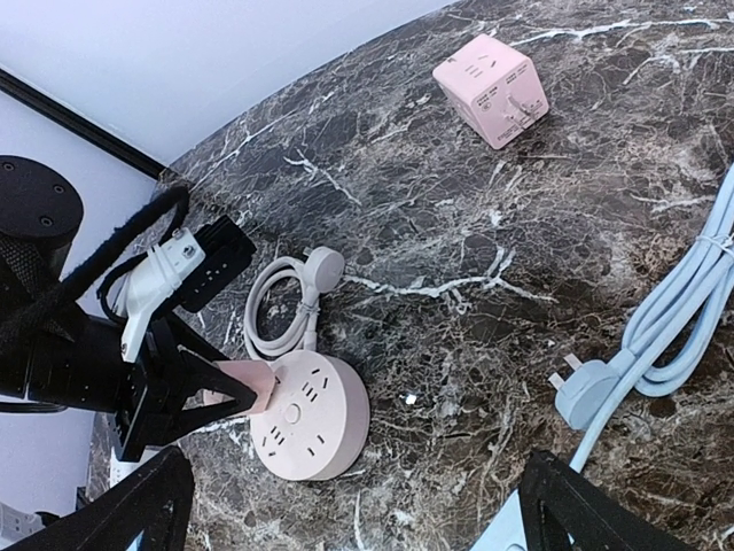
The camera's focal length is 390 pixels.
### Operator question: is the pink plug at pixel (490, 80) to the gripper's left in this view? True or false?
False

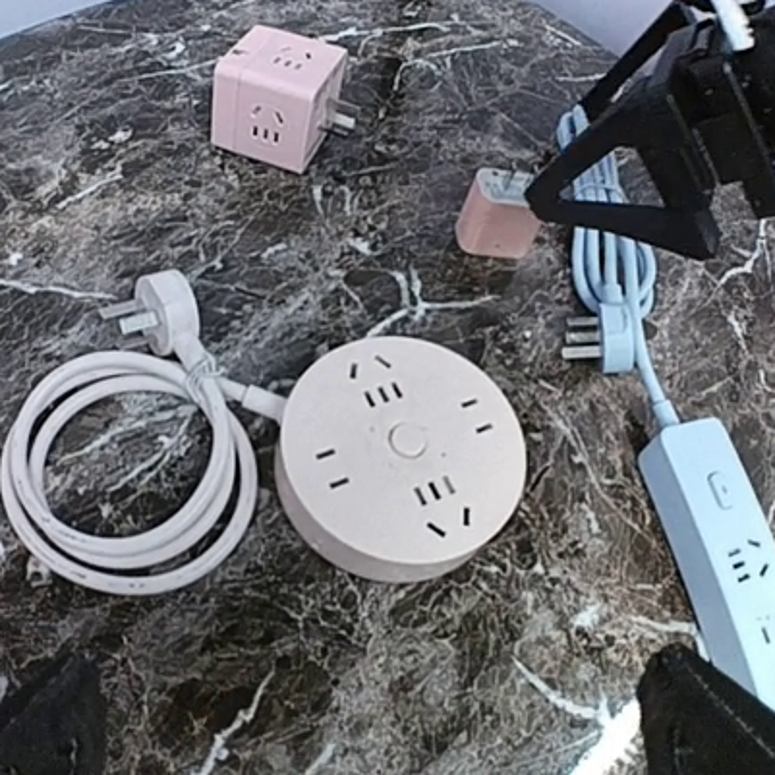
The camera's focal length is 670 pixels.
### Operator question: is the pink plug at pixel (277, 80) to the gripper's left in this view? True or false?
True

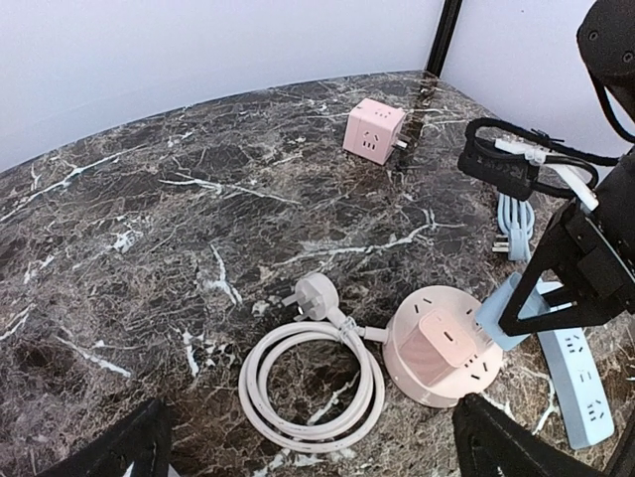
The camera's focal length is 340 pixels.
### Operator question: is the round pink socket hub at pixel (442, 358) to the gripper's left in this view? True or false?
False

